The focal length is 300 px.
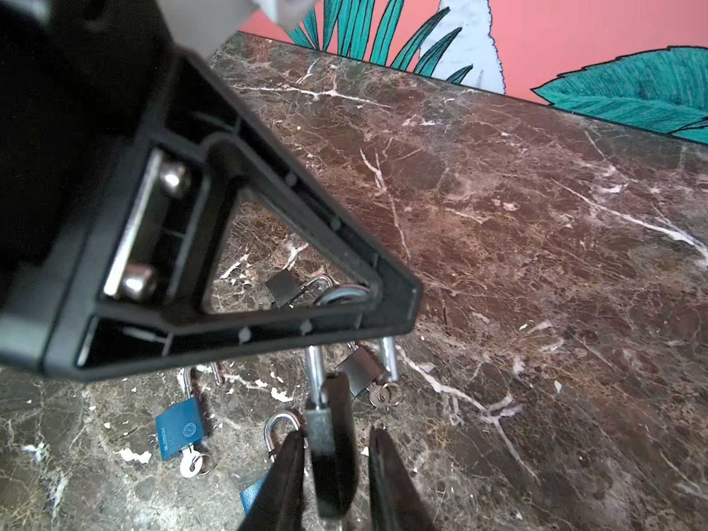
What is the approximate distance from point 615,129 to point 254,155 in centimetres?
48.3

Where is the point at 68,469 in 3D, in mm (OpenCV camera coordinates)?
(-254, 169, 241)

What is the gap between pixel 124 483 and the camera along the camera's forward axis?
9.19 inches

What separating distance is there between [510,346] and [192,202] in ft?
0.919

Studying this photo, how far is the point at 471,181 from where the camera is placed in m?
0.364

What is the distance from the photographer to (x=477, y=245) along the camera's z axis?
32.1 cm

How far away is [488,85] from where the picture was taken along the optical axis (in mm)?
470

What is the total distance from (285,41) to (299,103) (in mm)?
219

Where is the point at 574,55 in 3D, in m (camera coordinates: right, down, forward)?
(0.273, -0.244, 0.400)

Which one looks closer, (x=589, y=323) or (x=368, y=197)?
(x=589, y=323)

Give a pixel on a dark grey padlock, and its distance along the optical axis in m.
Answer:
(329, 441), 0.084 m

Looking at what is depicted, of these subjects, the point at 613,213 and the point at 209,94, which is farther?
the point at 613,213

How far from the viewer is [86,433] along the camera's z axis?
0.834ft

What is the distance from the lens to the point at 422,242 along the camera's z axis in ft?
1.074

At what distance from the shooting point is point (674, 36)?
1.146 feet

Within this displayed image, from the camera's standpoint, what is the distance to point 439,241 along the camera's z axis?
32.7 centimetres

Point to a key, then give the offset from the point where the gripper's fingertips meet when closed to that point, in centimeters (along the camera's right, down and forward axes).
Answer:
(192, 463), offset (-12.7, 10.0, 14.0)

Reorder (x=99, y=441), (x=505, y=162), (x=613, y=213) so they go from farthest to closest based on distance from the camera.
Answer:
(x=505, y=162) > (x=613, y=213) > (x=99, y=441)

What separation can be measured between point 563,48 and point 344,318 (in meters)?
0.494
